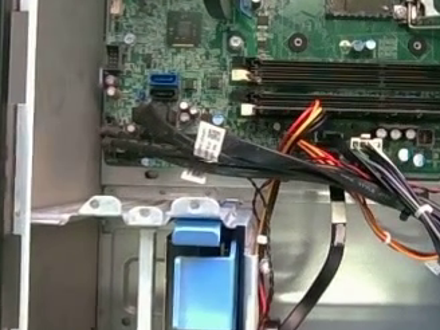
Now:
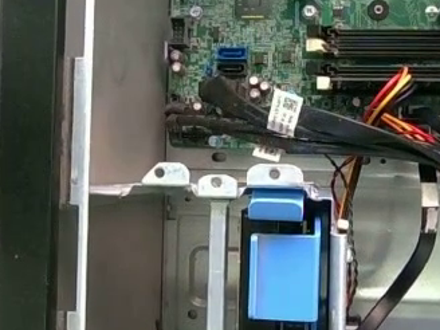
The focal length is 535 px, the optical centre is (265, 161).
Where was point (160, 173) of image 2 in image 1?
[95, 205]
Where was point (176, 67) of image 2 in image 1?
[111, 91]
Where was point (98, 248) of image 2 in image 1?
[36, 266]
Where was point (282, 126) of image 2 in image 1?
[207, 153]
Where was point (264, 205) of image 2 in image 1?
[186, 233]
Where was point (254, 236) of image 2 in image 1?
[177, 259]
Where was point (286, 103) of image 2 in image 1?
[210, 134]
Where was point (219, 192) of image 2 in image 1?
[147, 221]
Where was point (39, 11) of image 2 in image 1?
out of view
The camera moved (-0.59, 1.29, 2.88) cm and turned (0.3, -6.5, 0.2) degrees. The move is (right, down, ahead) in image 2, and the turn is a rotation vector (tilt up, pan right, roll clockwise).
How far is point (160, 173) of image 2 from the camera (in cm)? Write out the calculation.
In image 1: (95, 205)
Lens distortion: small
With the camera's turn undone = (95, 205) rotated by (-0.3, 6.5, -0.2) degrees = (160, 207)
Shift in y = 207 − 173 = 34 px
Pixels from centre = 207 − 161 = 46 px
Depth = (focal length × move down − pixels from centre × move ahead) ÷ shift = (535 × 1.29 − 46 × 2.88) ÷ 34 = (690.15 − 132.48) ÷ 34 = 557.67 ÷ 34 = 16.4 cm
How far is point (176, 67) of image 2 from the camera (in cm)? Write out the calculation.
In image 1: (111, 91)
Lens distortion: small
With the camera's turn undone = (111, 91) rotated by (-0.3, 6.5, -0.2) degrees = (175, 96)
Shift in y = 96 − 67 = 29 px
Pixels from centre = 96 − 161 = -65 px
Depth = (focal length × move down − pixels from centre × move ahead) ÷ shift = (535 × 1.29 − (-65) × 2.88) ÷ 29 = (690.15 − (-187.2)) ÷ 29 = 877.35 ÷ 29 = 30.3 cm
